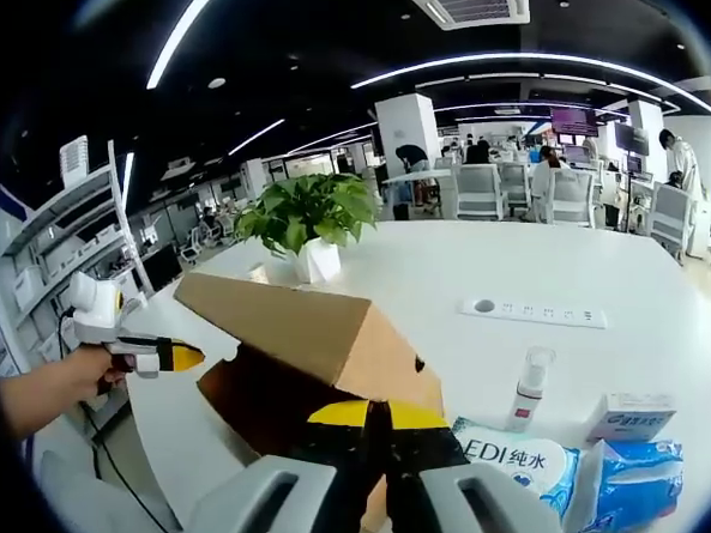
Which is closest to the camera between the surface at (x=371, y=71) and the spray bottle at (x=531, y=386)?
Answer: the spray bottle at (x=531, y=386)
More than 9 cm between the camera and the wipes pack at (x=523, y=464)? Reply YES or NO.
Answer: YES
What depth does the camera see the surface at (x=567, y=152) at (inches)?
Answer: approx. 78.5 in
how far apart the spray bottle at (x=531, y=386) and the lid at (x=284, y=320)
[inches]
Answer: approx. 8.2 in
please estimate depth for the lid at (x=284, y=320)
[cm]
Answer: approx. 12.2 cm
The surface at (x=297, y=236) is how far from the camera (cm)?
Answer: approx. 55.3 cm
